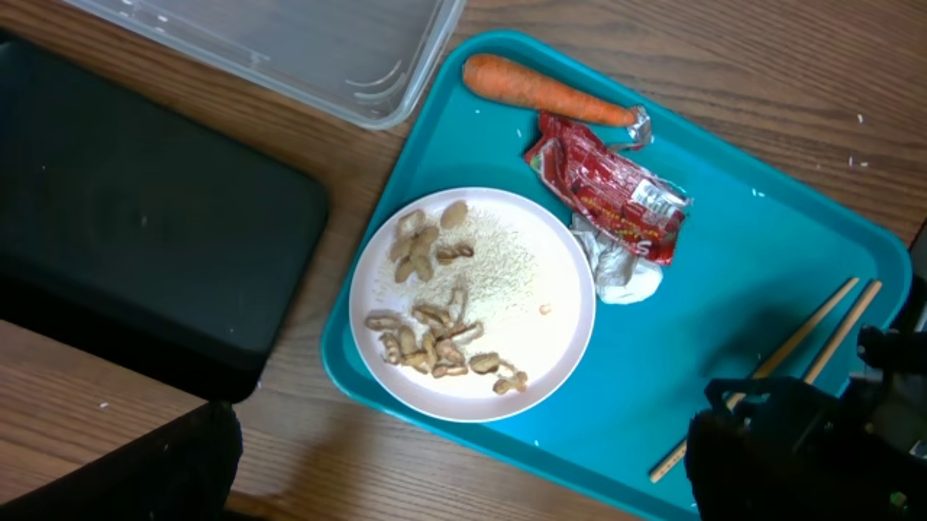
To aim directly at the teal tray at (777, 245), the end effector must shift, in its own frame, down.
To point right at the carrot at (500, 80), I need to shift 1.0 inches to the right and 1.7 inches up.
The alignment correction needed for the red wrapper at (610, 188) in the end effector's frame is 4.2 inches to the right and 1.3 inches down.
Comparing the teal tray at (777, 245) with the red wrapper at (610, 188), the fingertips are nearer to the red wrapper.
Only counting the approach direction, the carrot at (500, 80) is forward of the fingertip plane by 10.6 inches.
